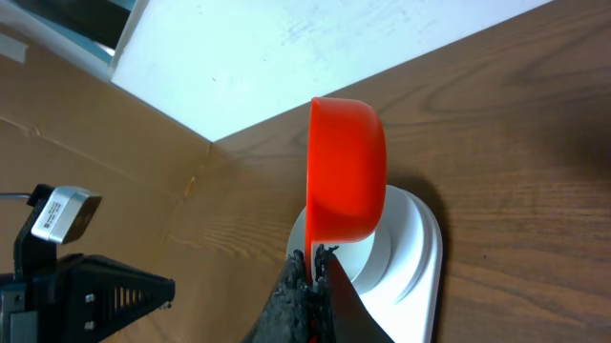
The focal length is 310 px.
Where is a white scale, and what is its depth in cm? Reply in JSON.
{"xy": [399, 301], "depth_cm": 28.9}
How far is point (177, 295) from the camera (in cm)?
69.3
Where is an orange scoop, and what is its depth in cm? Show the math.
Position in the image: (347, 146)
Edge pixels: (306, 187), (385, 189)
Span in the image = sqrt((385 - 306)^2 + (189 - 187)^2) = 79 px
Actual span: about 2.5 cm
Depth = focal length * actual span / span in the image = 310 * 2.5 / 79 = 9.8 cm
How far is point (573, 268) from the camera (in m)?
0.230
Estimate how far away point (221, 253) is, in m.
0.636
